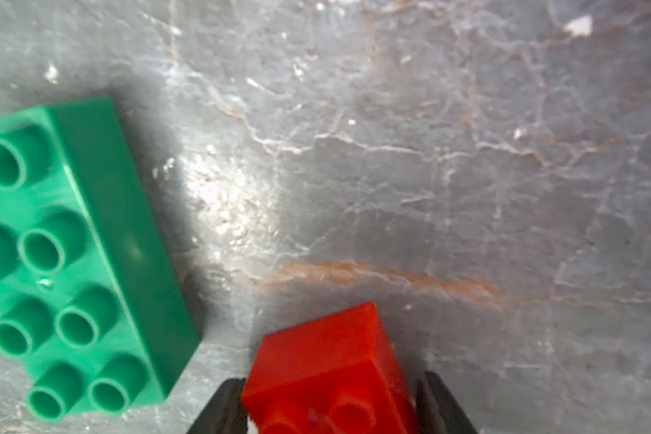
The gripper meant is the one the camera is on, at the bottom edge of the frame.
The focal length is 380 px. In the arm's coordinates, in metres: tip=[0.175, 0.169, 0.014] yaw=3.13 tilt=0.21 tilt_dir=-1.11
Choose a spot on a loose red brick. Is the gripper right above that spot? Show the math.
Loose red brick: at (331, 422)
Where the gripper would land: (330, 411)
Gap right in the picture ≈ 0.002 m
Gap up in the picture ≈ 0.014 m, ignoring height (the point only appears below the landing spot because of the viewpoint)
Picture right, in the arm's axes = (cos(yaw), sin(yaw)) = (cos(3.13), sin(3.13)) = (-1.000, 0.012)
Picture up, in the arm's axes = (-sin(yaw), cos(yaw)) = (-0.012, -1.000)
Move = gap right · picture right + gap up · picture up = 0.002 · (-1.000, 0.012) + 0.014 · (-0.012, -1.000) = (-0.002, -0.014) m
Target = tip + move = (0.175, 0.169) + (-0.002, -0.014) = (0.173, 0.155) m
Distance to move = √((-0.002)² + (-0.014)²) = 0.014 m
Lined up (within 0.02 m)? 0.014 < 0.02, so yes
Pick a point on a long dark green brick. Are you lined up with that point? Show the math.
Long dark green brick: at (56, 253)
Where the gripper would land: (330, 411)
Gap right in the picture ≈ -0.054 m
Gap up in the picture ≈ 0.044 m
Picture right, in the arm's axes = (cos(yaw), sin(yaw)) = (cos(3.13), sin(3.13)) = (-1.000, 0.012)
Picture up, in the arm's axes = (-sin(yaw), cos(yaw)) = (-0.012, -1.000)
Move = gap right · picture right + gap up · picture up = -0.054 · (-1.000, 0.012) + 0.044 · (-0.012, -1.000) = (0.053, -0.045) m
Target = tip + move = (0.175, 0.169) + (0.053, -0.045) = (0.228, 0.124) m
Distance to move = √(0.053² + (-0.045)²) = 0.070 m
Lined up (within 0.02 m)? 0.070 ≥ 0.02, so no
